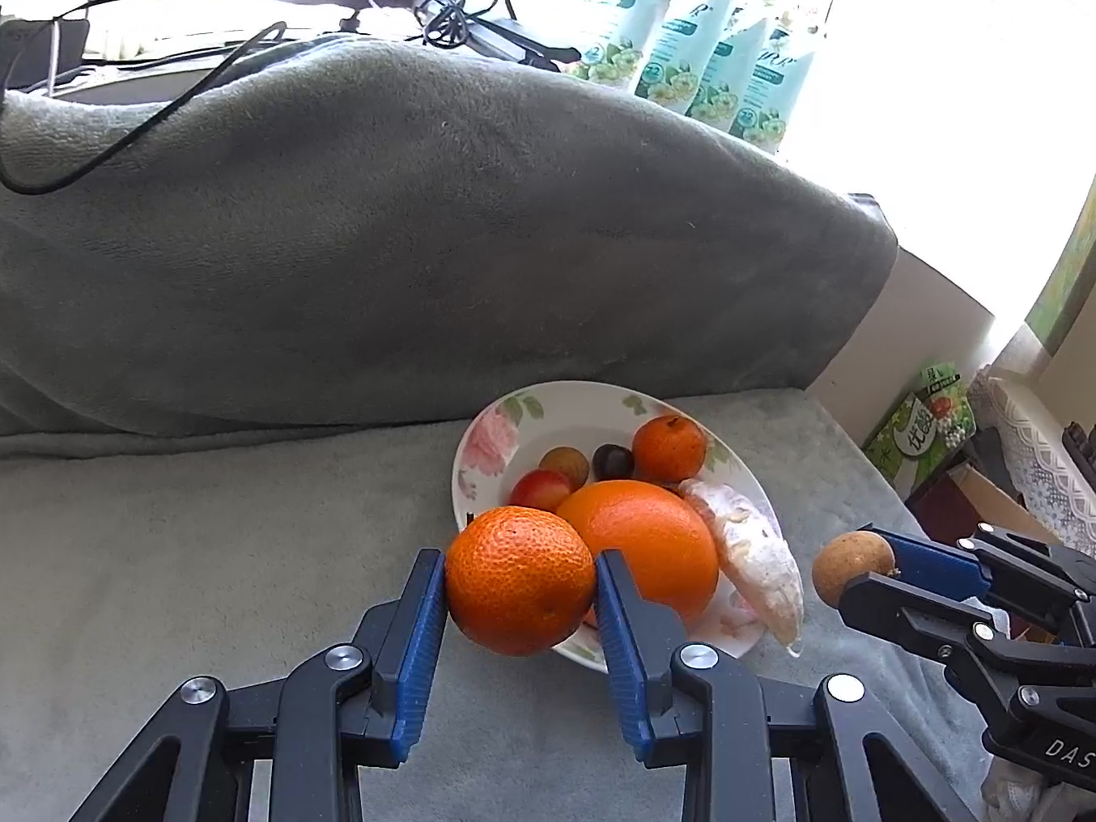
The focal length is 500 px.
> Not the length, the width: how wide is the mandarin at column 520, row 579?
~3.3 cm
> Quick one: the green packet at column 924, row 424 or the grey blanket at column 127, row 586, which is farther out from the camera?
The green packet
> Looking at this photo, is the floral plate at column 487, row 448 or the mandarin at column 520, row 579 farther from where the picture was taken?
The floral plate
